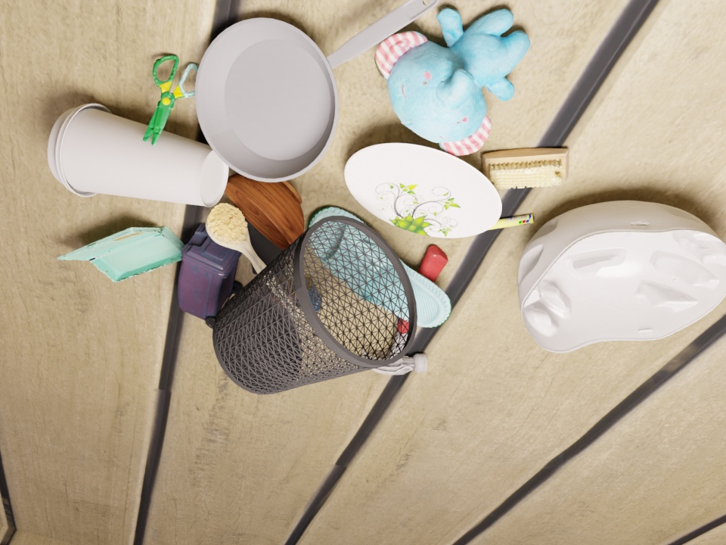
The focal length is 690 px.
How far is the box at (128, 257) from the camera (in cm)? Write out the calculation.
Opposite edges: (64, 260), (166, 226)
Physical size across the view ≈ 18.5 cm
Size in pixels = √((166 - 64)² + (260 - 226)²) = 108 px
Depth = focal length × physical size / size in pixels = 690 × 18.5 / 108 = 118.2 cm
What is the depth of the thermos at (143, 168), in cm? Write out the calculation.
Opposite edges: (48, 136), (220, 201)
Physical size across the view ≈ 25.5 cm
Size in pixels = √((220 - 48)² + (201 - 136)²) = 184 px
Depth = focal length × physical size / size in pixels = 690 × 25.5 / 184 = 95.6 cm
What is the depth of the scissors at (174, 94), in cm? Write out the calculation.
Opposite edges: (167, 53), (154, 144)
Physical size across the view ≈ 12.2 cm
Size in pixels = √((167 - 154)² + (144 - 53)²) = 92 px
Depth = focal length × physical size / size in pixels = 690 × 12.2 / 92 = 91.5 cm
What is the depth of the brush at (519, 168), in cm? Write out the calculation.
Opposite edges: (483, 170), (568, 165)
Physical size across the view ≈ 11.6 cm
Size in pixels = √((568 - 483)² + (170 - 165)²) = 85 px
Depth = focal length × physical size / size in pixels = 690 × 11.6 / 85 = 94.2 cm
